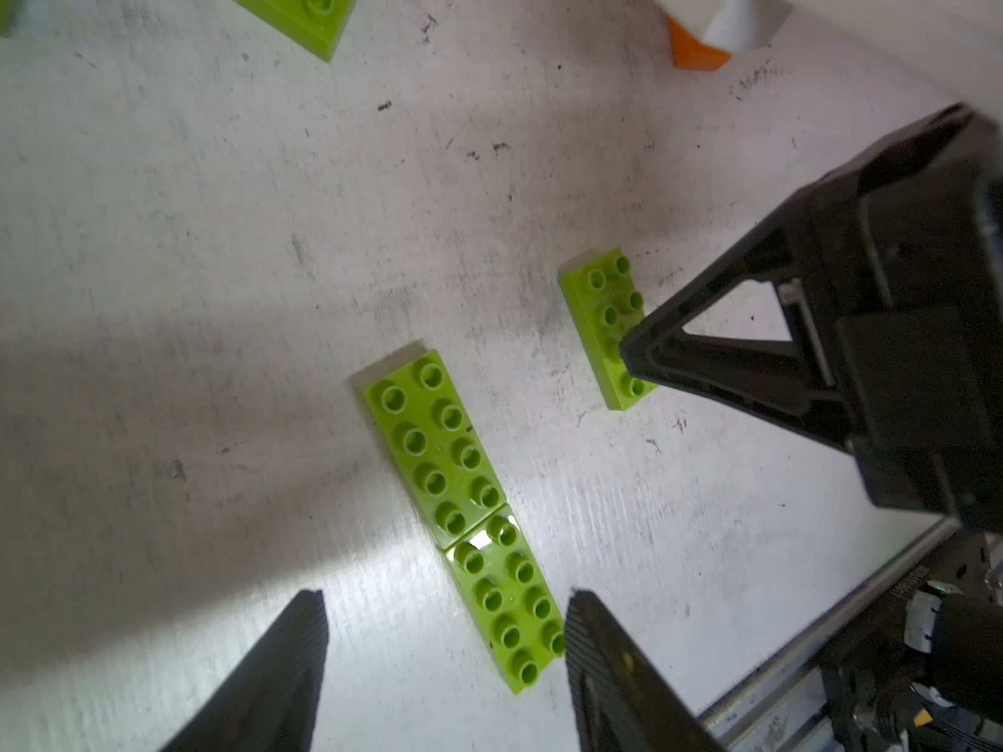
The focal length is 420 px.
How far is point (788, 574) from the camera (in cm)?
23.9
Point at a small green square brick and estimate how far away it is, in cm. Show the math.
Pixel: (493, 565)
Edges: (475, 528), (543, 669)
Size in pixels = √((543 - 475)² + (669 - 528)²) = 157 px
Real size ≈ 6.2 cm
Distance from the camera = focal length × real size / size in pixels = 420 × 6.2 / 157 = 16.6 cm
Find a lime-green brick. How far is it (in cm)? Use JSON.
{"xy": [313, 29], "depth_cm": 14.2}
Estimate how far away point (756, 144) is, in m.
0.241
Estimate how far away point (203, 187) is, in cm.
13.6
